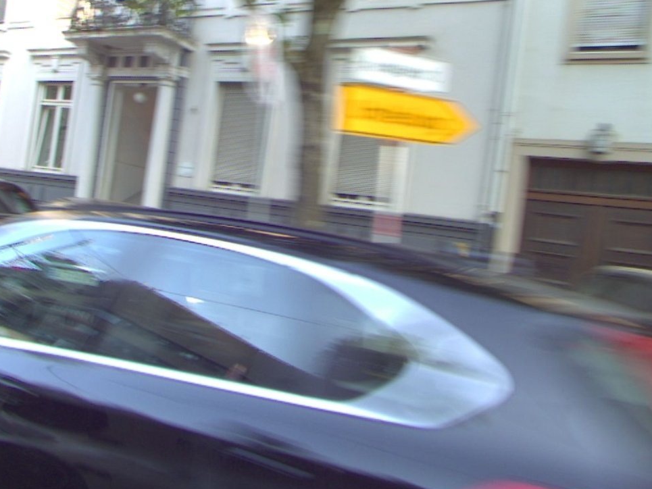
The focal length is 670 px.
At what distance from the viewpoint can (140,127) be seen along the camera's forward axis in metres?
16.0

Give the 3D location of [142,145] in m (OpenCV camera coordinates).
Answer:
(-4.59, -2.38, 16.22)

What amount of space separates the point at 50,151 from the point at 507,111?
11.6 m

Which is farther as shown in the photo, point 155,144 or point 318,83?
point 155,144

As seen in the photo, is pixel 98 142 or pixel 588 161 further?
pixel 98 142

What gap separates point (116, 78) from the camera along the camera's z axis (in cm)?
1471

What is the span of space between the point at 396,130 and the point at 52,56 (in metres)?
13.6

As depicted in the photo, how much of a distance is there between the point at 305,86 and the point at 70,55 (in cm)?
1111

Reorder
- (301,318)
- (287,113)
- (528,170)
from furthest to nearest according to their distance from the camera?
(287,113) → (528,170) → (301,318)

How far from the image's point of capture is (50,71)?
1590 centimetres

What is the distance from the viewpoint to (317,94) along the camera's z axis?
6628mm

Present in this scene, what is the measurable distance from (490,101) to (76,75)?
9.79 meters

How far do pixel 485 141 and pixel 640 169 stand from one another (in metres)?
2.28

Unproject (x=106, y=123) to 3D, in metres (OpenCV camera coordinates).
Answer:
(-5.05, -2.68, 14.80)

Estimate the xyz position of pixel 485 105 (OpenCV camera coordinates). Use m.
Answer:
(2.59, -2.21, 11.32)

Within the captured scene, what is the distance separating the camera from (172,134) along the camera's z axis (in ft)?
45.7

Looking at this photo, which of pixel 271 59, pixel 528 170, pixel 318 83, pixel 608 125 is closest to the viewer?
pixel 271 59

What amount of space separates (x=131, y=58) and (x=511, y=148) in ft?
27.7

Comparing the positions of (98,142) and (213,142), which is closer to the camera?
(213,142)

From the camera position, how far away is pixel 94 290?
382cm

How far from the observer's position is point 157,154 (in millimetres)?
13829

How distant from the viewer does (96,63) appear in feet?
47.9

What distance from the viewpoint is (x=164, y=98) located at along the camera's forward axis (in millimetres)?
13821
